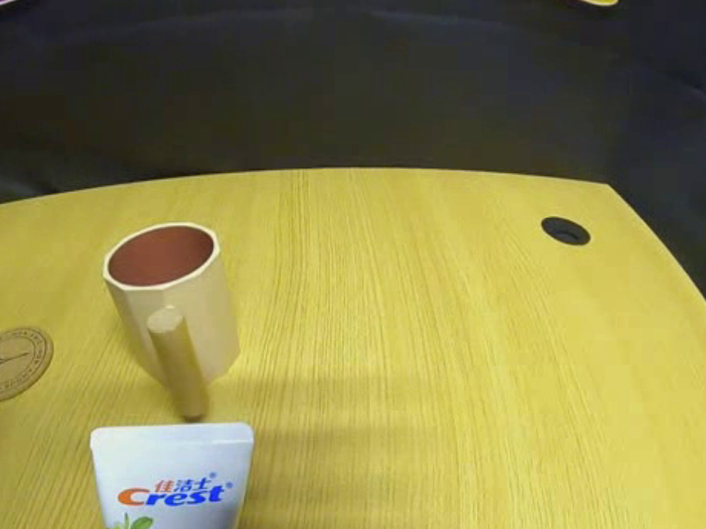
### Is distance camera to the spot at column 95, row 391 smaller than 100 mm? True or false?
false

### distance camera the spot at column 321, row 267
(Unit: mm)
427

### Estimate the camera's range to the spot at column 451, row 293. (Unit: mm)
398

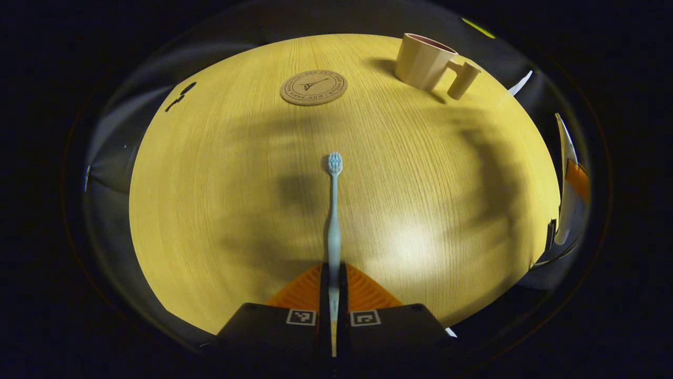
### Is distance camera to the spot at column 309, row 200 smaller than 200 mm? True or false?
true

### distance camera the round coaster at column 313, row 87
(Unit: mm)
181

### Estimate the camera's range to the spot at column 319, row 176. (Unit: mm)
161

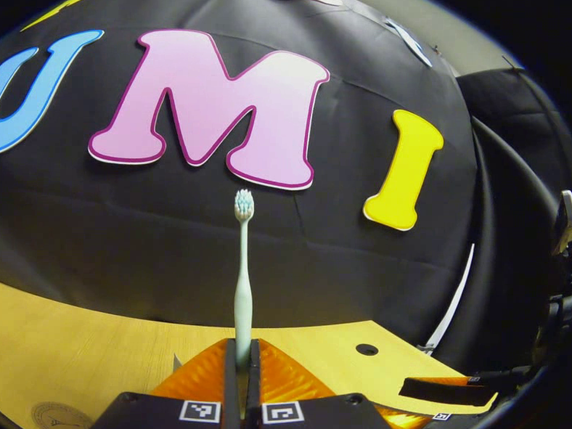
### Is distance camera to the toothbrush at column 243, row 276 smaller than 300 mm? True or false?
true

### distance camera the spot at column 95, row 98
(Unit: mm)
226

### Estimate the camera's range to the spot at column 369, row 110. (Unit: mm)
431

